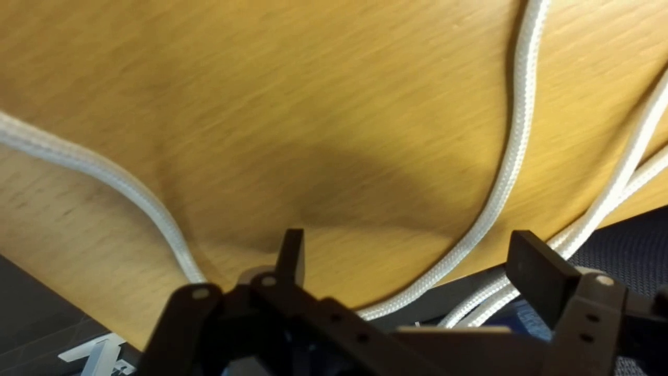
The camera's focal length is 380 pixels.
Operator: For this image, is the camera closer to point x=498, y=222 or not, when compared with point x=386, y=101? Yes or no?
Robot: no
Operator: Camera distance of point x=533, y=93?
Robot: 135mm
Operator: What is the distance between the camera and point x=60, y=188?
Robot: 142mm
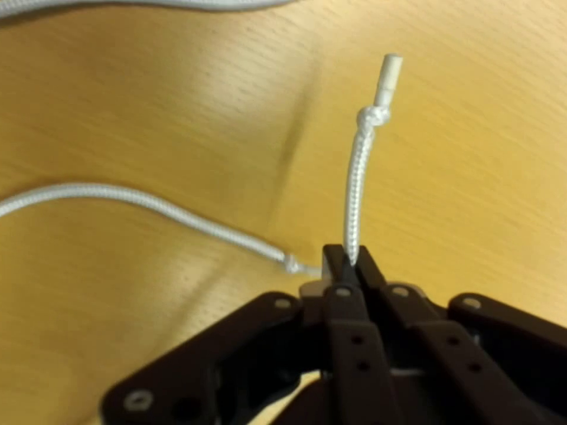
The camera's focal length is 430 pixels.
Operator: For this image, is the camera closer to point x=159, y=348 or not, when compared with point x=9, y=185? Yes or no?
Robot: no
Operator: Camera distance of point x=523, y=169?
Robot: 273mm
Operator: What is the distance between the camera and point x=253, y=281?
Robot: 244mm
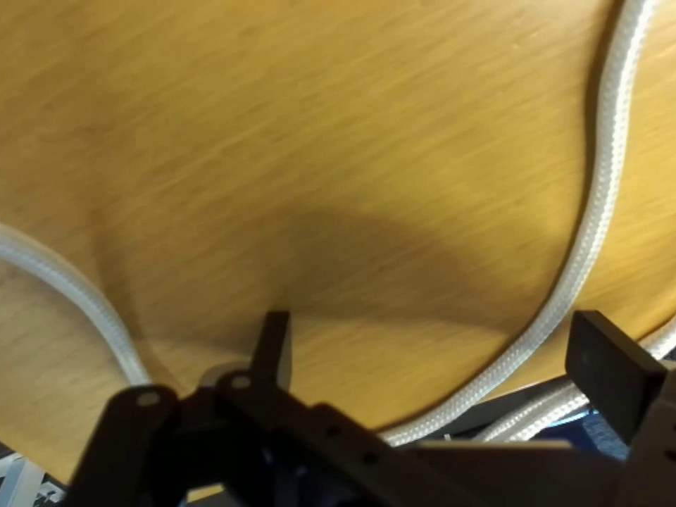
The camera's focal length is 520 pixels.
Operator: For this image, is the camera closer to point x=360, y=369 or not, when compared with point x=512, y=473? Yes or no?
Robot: no
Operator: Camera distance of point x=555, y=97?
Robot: 125mm
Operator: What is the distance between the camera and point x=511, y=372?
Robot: 179mm
